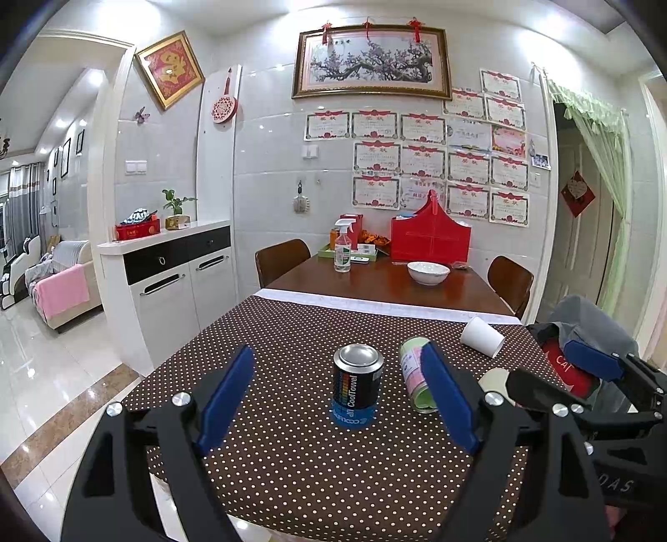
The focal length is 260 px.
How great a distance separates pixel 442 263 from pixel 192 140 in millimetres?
1624

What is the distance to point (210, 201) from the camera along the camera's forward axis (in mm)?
1472

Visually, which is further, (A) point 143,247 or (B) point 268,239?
(B) point 268,239

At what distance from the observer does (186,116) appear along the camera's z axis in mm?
1167

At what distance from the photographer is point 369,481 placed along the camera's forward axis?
0.20 metres

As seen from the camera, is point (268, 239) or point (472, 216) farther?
point (268, 239)

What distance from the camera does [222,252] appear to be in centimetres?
144.0

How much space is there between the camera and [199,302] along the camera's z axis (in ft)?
4.15

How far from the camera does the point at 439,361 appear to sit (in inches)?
3.98

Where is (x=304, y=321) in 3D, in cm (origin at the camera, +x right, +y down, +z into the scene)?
(-6.6, 10.3, 56.4)

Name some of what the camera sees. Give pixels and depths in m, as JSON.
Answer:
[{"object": "red basket", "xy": [430, 235], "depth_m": 1.090}, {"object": "dark blue tin cup", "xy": [357, 390], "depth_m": 0.269}, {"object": "white bowl", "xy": [428, 272], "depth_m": 0.867}, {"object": "white sideboard", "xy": [167, 283], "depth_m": 1.027}, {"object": "dotted tablecloth", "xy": [317, 467], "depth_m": 0.226}, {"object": "pink-and-green cup", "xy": [413, 373], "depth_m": 0.324}]

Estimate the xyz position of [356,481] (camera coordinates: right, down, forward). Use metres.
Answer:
(0.023, 0.219, 0.207)

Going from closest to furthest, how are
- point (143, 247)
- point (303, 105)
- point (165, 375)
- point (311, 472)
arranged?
point (311, 472) < point (165, 375) < point (143, 247) < point (303, 105)

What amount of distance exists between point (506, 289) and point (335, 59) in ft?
4.76

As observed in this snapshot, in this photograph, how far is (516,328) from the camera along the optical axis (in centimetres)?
51.5

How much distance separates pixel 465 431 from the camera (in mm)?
68

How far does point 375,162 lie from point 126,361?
1.78 m

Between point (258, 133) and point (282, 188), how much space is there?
14.97 inches
